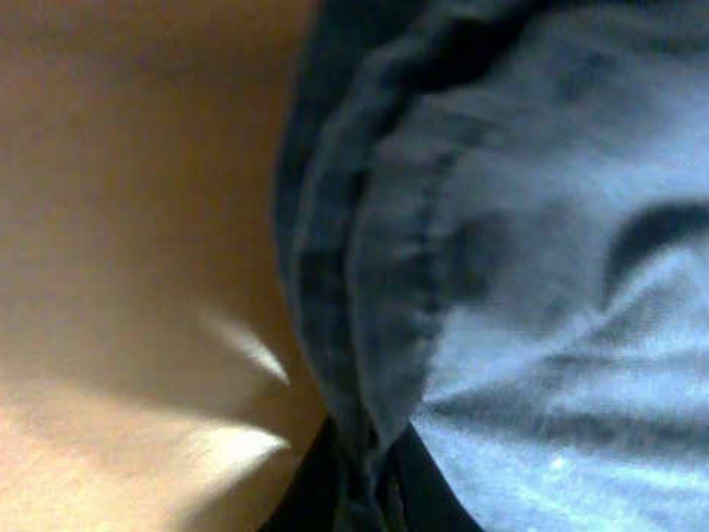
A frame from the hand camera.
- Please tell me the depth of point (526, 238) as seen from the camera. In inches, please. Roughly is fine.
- It's roughly 4 in from the lens.
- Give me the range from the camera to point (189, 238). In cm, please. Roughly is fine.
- The depth is 7 cm.
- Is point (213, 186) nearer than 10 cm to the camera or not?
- Yes.
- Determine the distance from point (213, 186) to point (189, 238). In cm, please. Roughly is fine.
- About 1 cm, straight-line.
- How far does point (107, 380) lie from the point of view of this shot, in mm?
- 81 mm, roughly.
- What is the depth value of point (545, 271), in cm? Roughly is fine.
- 9 cm.
